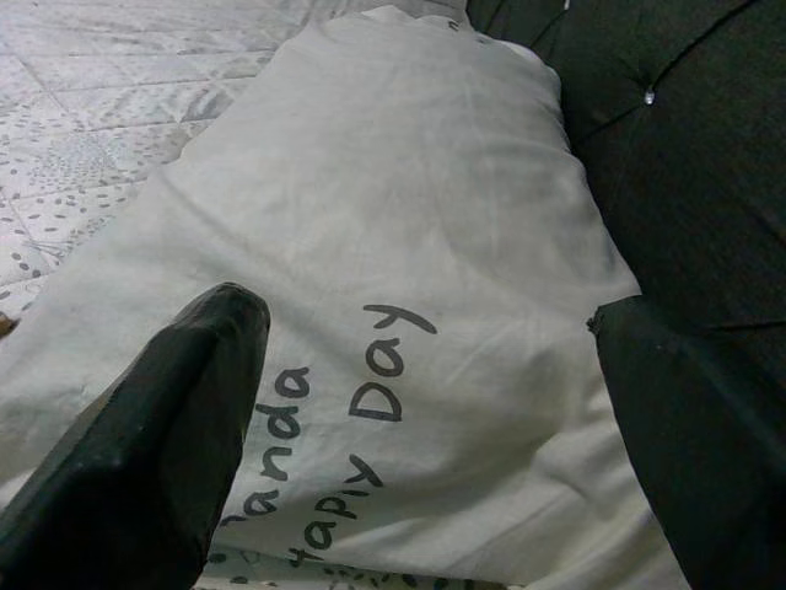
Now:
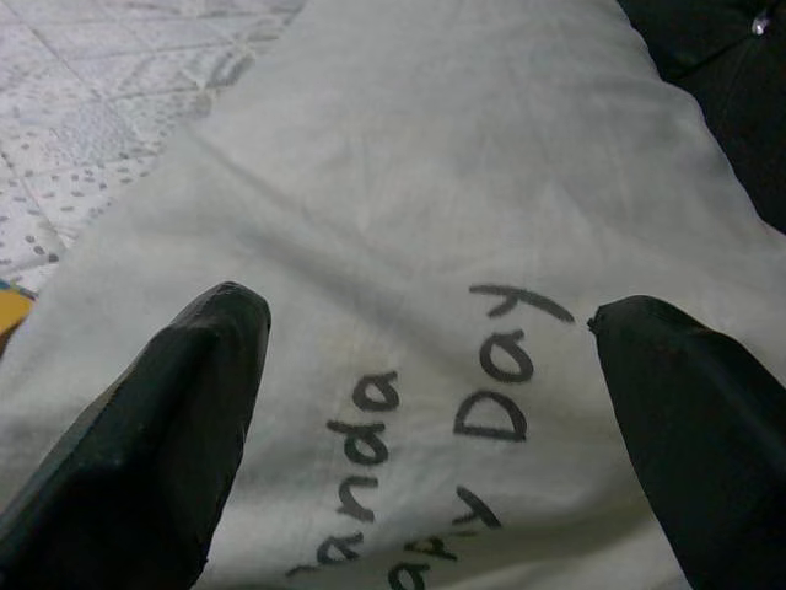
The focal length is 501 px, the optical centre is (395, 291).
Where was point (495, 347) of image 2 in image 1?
[377, 350]
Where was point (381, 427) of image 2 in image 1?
[295, 409]
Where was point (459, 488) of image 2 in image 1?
[351, 456]
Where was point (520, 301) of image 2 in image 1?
[399, 317]
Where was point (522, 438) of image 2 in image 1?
[398, 418]
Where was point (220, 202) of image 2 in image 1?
[182, 235]
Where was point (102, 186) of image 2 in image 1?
[83, 209]
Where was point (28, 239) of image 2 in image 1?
[14, 256]
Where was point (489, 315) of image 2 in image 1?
[375, 327]
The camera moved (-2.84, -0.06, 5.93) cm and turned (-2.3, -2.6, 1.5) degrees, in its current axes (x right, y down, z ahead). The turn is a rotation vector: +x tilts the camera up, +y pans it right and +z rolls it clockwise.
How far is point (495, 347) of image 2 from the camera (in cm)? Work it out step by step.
Same point in image 1: (377, 350)
Lens distortion: small
With the camera's turn undone = (377, 350) rotated by (2.3, 2.6, -1.5) degrees = (401, 330)
Disparity in x = 401 - 495 = -94 px
Pixels from centre = 401 - 395 = 6 px
Depth = (focal length * move right - pixels from centre * move ahead) / disparity = (501 * (-2.84) - 6 * 5.93) / (-94) = (-1422.84 - 35.58) / (-94) = -1458.42 / (-94) = 15.5 cm
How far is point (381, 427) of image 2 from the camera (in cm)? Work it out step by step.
Same point in image 1: (295, 409)
Lens distortion: small
With the camera's turn undone = (295, 409) rotated by (2.3, 2.6, -1.5) degrees = (322, 389)
Disparity in x = 322 - 381 = -59 px
Pixels from centre = 322 - 395 = -73 px
Depth = (focal length * move right - pixels from centre * move ahead) / disparity = (501 * (-2.84) - (-73) * 5.93) / (-59) = (-1422.84 - (-432.89)) / (-59) = -989.95 / (-59) = 16.8 cm
